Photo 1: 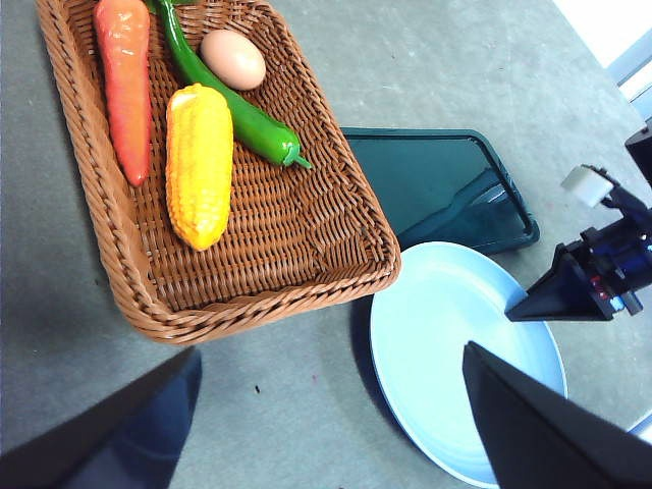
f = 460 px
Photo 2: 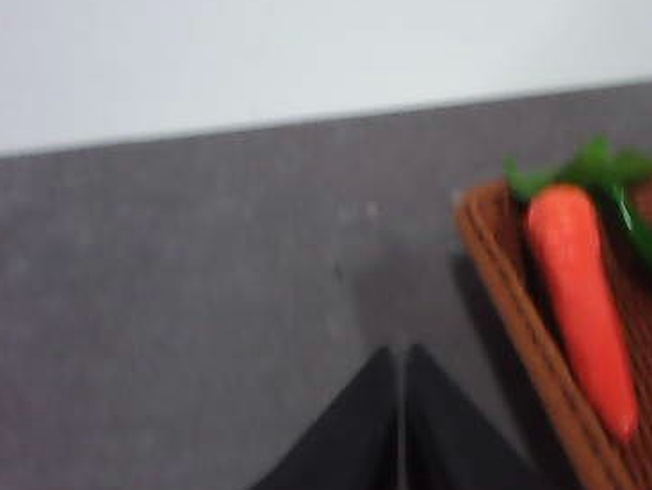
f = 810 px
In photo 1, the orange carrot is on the left.
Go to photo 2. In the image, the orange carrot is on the right.
